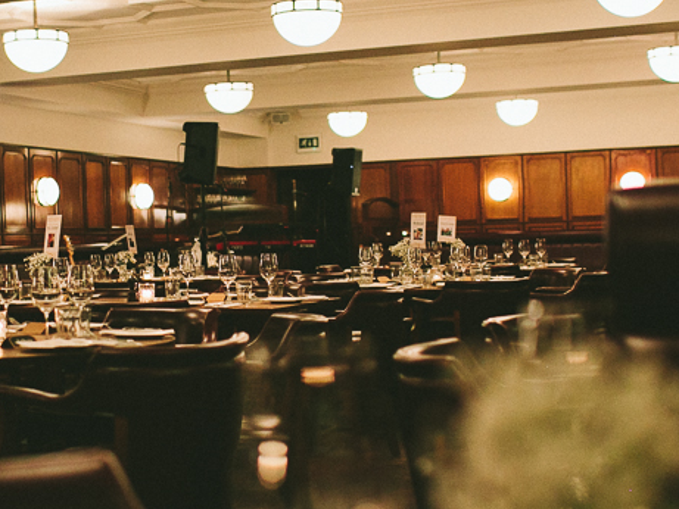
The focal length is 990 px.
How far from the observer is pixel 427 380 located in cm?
213

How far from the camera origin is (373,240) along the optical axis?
57.7 ft

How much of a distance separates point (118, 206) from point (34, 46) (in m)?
7.50

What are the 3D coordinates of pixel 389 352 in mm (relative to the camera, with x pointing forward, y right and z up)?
(6461, 318, -638)

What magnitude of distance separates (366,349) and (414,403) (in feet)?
4.04

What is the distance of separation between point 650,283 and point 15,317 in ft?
12.4

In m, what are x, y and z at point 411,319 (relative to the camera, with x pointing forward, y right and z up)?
(7.81, 0.55, -0.52)

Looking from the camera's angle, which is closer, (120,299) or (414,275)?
(120,299)

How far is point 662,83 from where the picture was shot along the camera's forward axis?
52.4ft

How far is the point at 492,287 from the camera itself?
7039 mm

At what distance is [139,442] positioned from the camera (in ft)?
9.52

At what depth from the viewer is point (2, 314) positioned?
4.46 m

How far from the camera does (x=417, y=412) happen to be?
6.96 feet

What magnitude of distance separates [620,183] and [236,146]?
6776mm

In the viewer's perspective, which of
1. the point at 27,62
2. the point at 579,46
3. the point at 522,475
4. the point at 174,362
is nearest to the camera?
the point at 522,475

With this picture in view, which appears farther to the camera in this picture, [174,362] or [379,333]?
[379,333]

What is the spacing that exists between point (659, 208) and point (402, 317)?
4.44 metres

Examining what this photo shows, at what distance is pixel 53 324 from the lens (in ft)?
14.1

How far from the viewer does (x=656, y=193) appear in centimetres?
282

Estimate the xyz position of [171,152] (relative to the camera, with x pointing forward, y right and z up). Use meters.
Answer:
(17.65, -3.03, 1.85)

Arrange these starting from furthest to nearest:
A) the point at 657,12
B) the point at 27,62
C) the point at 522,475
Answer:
the point at 657,12 → the point at 27,62 → the point at 522,475

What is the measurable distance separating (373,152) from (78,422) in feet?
48.4

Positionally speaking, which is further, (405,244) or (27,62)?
(405,244)
